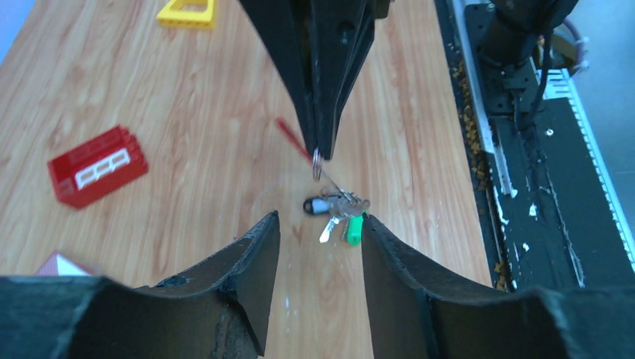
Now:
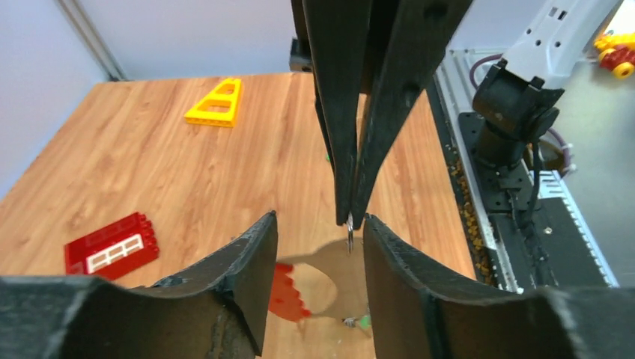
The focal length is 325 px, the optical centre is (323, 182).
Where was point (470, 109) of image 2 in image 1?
[478, 1]
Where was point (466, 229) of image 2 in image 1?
[465, 133]
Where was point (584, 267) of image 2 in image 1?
[581, 167]
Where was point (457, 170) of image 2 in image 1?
[459, 71]
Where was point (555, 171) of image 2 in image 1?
[565, 70]
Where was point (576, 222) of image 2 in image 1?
[579, 123]
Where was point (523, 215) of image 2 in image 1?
[524, 117]
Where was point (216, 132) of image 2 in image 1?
[194, 35]
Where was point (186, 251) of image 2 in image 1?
[175, 164]
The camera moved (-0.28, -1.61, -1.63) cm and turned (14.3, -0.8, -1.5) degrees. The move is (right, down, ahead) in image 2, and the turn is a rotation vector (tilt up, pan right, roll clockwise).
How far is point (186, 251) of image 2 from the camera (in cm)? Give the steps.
Match in image 1: (175, 164)
Lens distortion: small
Corrected for the turn = (175, 164) rotated by (-14.3, 0.8, 1.5) degrees = (178, 242)
Shift in y = 242 − 251 = -9 px, too small to triangulate
Depth ≈ 43.1 cm
